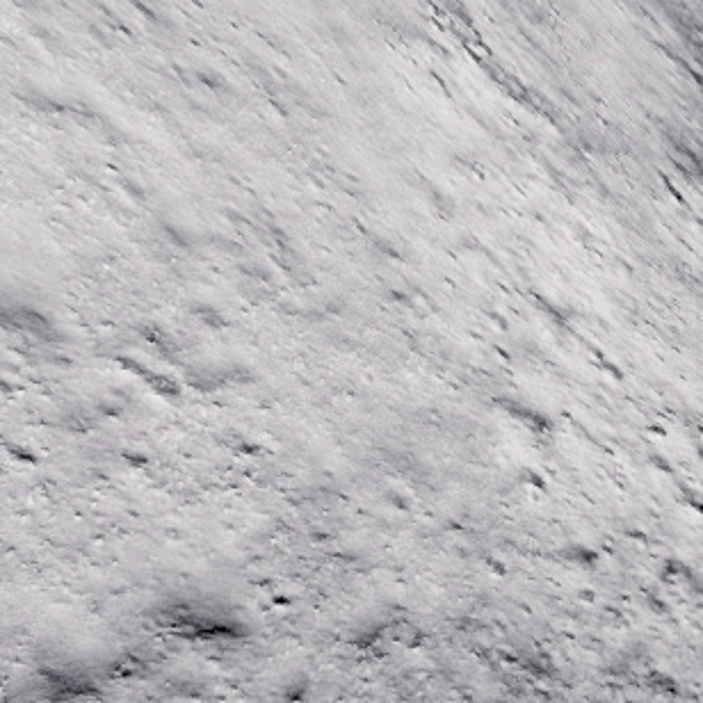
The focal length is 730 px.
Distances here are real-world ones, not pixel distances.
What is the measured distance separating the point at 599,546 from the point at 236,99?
10598mm

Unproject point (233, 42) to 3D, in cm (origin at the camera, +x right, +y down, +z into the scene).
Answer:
(-186, -527, 1327)

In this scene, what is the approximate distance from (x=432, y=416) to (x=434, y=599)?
318 centimetres

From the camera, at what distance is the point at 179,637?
28.9ft

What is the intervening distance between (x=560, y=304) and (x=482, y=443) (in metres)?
4.94

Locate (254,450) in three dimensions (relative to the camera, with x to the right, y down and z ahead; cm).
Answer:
(-124, 137, 1051)

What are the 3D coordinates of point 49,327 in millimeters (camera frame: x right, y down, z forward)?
(-3374, -268, 9396)

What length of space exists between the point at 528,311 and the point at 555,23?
11223 mm

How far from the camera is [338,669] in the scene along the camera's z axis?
32.1ft

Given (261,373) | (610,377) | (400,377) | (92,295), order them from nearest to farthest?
(92,295) < (261,373) < (400,377) < (610,377)

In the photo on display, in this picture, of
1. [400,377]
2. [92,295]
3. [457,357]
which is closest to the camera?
[92,295]

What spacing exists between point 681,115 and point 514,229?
13620 millimetres

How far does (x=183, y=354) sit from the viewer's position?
34.1 feet

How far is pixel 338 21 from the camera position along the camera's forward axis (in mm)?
15273

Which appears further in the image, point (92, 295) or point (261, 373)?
point (261, 373)

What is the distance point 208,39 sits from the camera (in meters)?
12.9

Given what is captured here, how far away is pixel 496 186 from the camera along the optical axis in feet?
54.9

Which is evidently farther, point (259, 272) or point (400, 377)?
point (400, 377)

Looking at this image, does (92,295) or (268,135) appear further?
(268,135)

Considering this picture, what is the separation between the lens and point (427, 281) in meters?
14.1

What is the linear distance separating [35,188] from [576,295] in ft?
38.2

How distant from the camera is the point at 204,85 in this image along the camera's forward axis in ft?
40.8

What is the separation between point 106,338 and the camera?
979 centimetres
